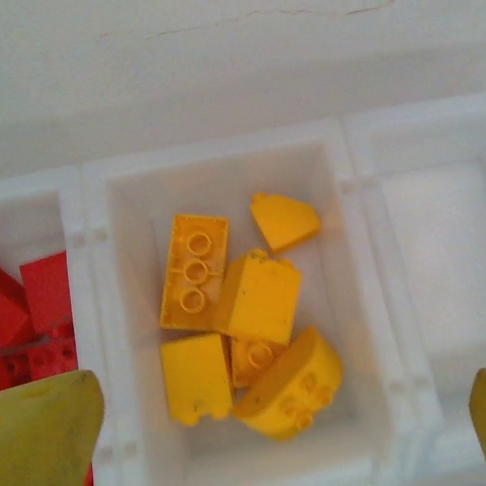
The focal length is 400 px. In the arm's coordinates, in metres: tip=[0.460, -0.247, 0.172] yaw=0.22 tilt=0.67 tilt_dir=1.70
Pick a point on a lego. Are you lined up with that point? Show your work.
Lego: at (300, 385)
Going straight down, the gripper lands at: (268, 356)
Gap right in the image ~ 0.015 m
Gap up in the image ~ -0.014 m
Image right, in the arm's axes = (cos(yaw), sin(yaw)) = (cos(0.22), sin(0.22)) = (0.976, 0.218)
Image up, in the arm's axes = (-sin(yaw), cos(yaw)) = (-0.218, 0.976)
Move = gap right * image right + gap up * image up = 0.015 * (0.976, 0.218) + (-0.014) * (-0.218, 0.976) = (0.018, -0.010) m
New position = tip + move = (0.460, -0.247) + (0.018, -0.010) = (0.478, -0.257) m
Length of the move = sqrt(0.018**2 + (-0.010)**2) = 0.021 m
Lined up (within 0.02 m)? 0.021 >= 0.02, so no
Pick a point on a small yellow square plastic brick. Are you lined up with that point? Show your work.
Small yellow square plastic brick: at (195, 363)
Going straight down, the gripper lands at: (268, 356)
Gap right in the image ~ -0.039 m
Gap up in the image ~ -0.003 m
Image right, in the arm's axes = (cos(yaw), sin(yaw)) = (cos(0.22), sin(0.22)) = (0.976, 0.218)
Image up, in the arm's axes = (-sin(yaw), cos(yaw)) = (-0.218, 0.976)
Move = gap right * image right + gap up * image up = -0.039 * (0.976, 0.218) + (-0.003) * (-0.218, 0.976) = (-0.037, -0.011) m
New position = tip + move = (0.460, -0.247) + (-0.037, -0.011) = (0.423, -0.258) m
Length of the move = sqrt((-0.037)**2 + (-0.011)**2) = 0.039 m
Lined up (within 0.02 m)? 0.039 >= 0.02, so no
